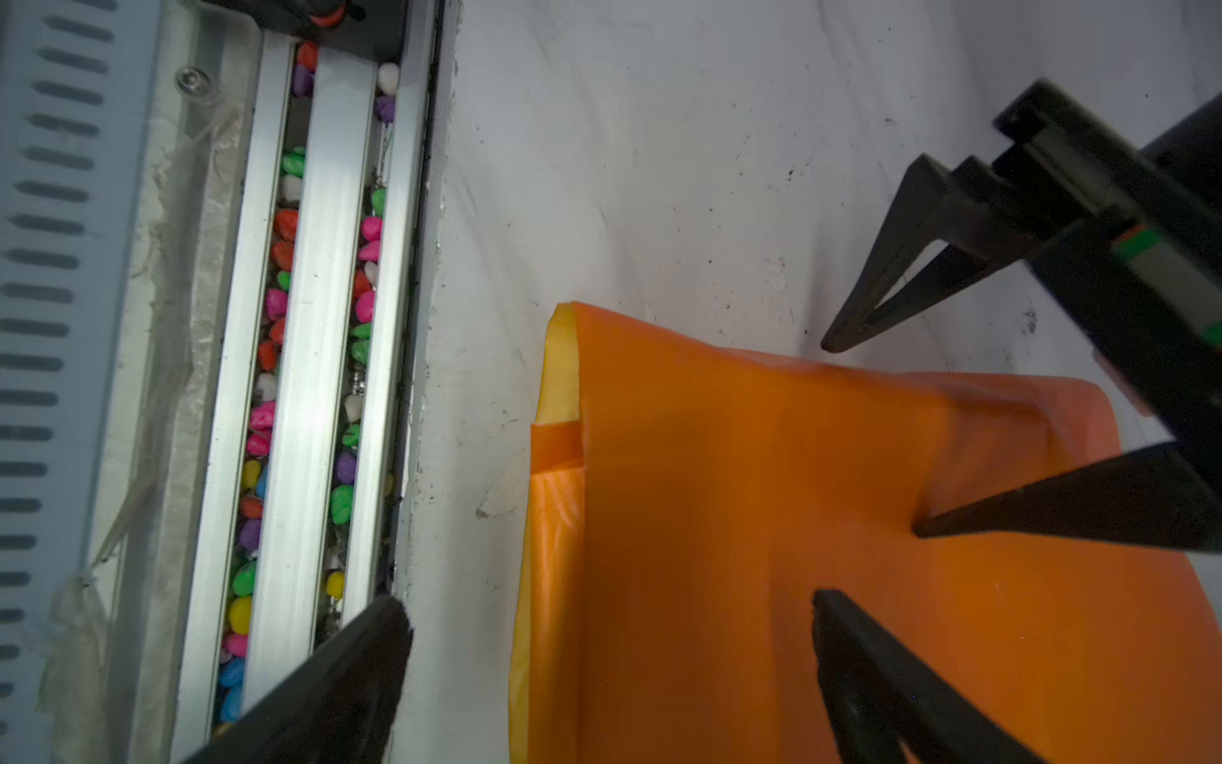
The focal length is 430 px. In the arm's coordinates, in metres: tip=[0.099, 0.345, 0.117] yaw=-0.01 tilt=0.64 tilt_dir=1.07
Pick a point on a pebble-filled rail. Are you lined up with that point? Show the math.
Pebble-filled rail: pixel (278, 330)
Where the gripper would land, going straight down: (531, 516)
Error right in the picture ≈ -0.100 m
Error up in the picture ≈ 0.072 m
Picture right, in the arm's axes = (cos(yaw), sin(yaw)) = (cos(-0.01), sin(-0.01)) = (1.000, -0.010)
Picture up, in the arm's axes = (-sin(yaw), cos(yaw)) = (0.010, 1.000)
Move = error right * picture right + error up * picture up = -0.100 * (1.000, -0.010) + 0.072 * (0.010, 1.000) = (-0.099, 0.073) m
Goal = tip + move = (0.099, 0.345) + (-0.099, 0.073) = (0.000, 0.418) m
Length of the move = sqrt((-0.099)^2 + 0.073^2) = 0.123 m
Lined up (within 0.02 m)? 0.123 >= 0.02, so no
